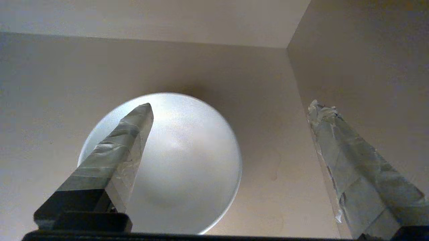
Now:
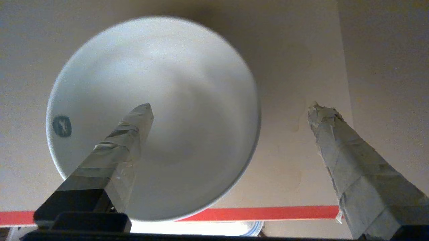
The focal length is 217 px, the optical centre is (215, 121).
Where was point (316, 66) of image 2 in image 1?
[286, 127]
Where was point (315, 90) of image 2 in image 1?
[287, 146]
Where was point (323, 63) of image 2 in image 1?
[291, 125]
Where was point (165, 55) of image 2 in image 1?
[167, 120]
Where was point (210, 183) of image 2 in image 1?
[202, 219]
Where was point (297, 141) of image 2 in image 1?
[276, 189]
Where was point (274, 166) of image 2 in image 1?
[259, 211]
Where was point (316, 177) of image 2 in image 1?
[296, 221]
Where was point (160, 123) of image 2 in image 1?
[160, 174]
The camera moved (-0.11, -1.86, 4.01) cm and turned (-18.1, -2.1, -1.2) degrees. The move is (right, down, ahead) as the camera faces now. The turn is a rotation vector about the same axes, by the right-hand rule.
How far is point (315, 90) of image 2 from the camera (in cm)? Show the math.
In image 1: (287, 146)
Lens distortion: small
With the camera's turn undone = (287, 146) rotated by (18.1, 2.1, 1.2) degrees = (297, 78)
Shift in x = 297 - 315 = -18 px
Pixels from centre = 297 - 215 = 82 px
Depth = (focal length * move right - pixels from centre * move ahead) / shift = (217 * (-0.11) - 82 * 4.01) / (-18) = (-23.87 - 328.82) / (-18) = -352.69 / (-18) = 19.6 cm
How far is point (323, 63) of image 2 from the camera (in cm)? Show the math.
In image 1: (291, 125)
Lens distortion: small
With the camera's turn undone = (291, 125) rotated by (18.1, 2.1, 1.2) degrees = (304, 56)
Shift in x = 304 - 323 = -19 px
Pixels from centre = 304 - 215 = 89 px
Depth = (focal length * move right - pixels from centre * move ahead) / shift = (217 * (-0.11) - 89 * 4.01) / (-19) = (-23.87 - 356.89) / (-19) = -380.76 / (-19) = 20.0 cm
